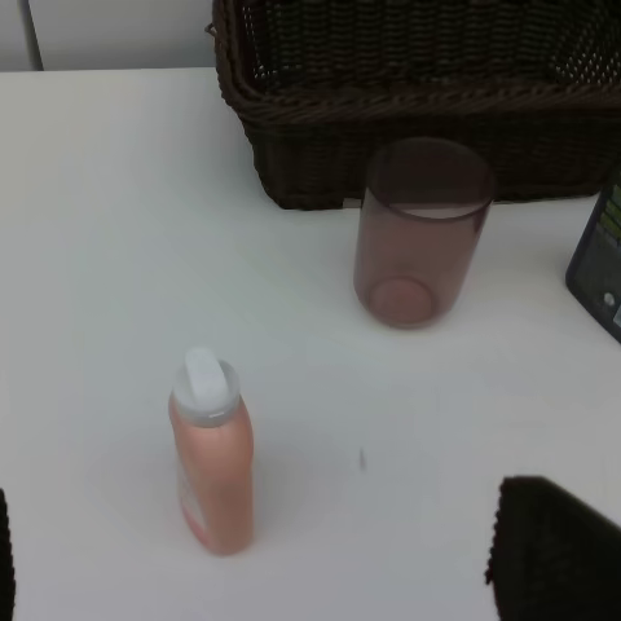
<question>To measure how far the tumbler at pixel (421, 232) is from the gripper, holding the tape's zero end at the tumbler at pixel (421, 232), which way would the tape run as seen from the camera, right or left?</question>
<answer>Left.</answer>
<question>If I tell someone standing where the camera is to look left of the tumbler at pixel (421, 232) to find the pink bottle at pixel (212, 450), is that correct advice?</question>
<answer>Yes.</answer>
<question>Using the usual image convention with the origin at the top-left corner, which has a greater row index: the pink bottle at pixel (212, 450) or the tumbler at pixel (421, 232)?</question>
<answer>The pink bottle.</answer>
